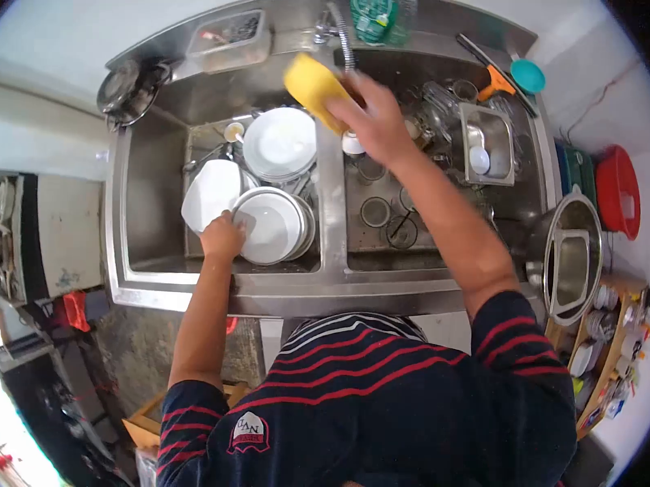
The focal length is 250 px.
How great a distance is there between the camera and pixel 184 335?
35.9 cm

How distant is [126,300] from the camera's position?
0.480 metres

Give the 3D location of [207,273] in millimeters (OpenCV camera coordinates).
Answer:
(-221, 56, 431)

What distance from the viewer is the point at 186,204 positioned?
684 millimetres

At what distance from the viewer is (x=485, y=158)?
1.717ft

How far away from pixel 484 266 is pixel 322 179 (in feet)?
1.037

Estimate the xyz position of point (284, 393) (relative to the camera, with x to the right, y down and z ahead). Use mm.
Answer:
(-43, 169, 242)

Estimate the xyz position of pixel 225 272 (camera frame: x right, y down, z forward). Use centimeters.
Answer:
(-18.9, 5.6, 44.8)

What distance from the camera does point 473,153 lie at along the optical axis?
531mm

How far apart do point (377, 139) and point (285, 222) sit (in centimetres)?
38.2

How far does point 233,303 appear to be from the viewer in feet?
1.644

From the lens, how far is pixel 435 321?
1.400 m

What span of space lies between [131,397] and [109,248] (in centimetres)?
227.5

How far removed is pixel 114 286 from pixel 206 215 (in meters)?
0.351

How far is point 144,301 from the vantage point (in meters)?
0.483

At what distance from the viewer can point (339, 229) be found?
457mm
